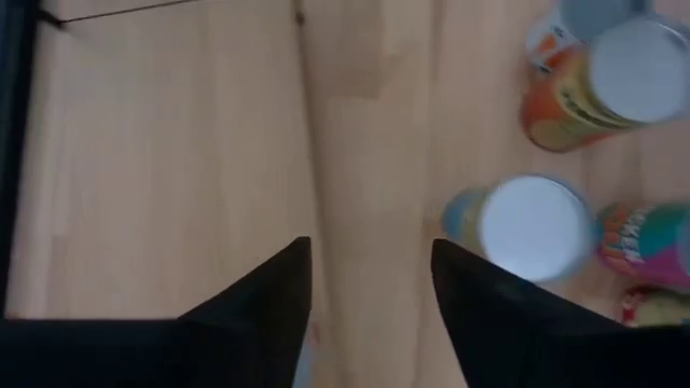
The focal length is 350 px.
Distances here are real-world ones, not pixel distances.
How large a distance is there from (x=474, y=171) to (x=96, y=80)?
34.8 centimetres

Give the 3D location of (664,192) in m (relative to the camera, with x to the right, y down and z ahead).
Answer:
(0.274, -0.004, 0.298)

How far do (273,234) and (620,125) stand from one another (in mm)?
246

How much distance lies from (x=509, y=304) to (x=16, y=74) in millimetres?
455

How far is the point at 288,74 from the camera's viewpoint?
27.9cm

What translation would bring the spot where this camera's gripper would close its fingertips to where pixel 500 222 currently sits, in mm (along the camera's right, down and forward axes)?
(84, -3, 105)

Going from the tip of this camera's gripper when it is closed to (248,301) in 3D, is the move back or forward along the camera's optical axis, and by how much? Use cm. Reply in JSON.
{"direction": "back", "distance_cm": 4.5}

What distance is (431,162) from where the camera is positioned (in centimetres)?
31.0

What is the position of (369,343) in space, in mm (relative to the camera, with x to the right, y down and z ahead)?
(19, 128, 304)

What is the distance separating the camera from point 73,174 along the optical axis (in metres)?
0.318

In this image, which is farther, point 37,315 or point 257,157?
point 37,315

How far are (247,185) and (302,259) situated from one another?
0.659 feet

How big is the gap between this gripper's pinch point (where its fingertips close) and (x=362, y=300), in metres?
0.209

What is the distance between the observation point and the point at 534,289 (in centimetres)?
7.2

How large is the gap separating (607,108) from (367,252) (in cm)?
20.0

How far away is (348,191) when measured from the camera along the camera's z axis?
0.312m

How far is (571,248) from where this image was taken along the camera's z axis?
21.2 centimetres

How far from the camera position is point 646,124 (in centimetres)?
20.7

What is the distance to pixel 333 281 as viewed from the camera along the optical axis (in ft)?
1.011

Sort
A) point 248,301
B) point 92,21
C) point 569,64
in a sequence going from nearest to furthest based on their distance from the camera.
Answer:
point 248,301 < point 569,64 < point 92,21

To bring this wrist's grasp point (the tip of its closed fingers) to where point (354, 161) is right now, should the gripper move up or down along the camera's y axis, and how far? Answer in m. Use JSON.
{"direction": "up", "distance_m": 0.051}

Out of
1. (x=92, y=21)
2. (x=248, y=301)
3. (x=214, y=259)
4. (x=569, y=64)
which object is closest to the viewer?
(x=248, y=301)

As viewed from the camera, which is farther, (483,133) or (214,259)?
(483,133)

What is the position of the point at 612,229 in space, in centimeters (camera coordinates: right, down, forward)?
(21.0, 2.5, 27.3)

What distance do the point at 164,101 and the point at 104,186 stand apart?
0.314 feet

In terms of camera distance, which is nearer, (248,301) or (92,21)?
(248,301)

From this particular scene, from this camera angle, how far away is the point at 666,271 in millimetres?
232
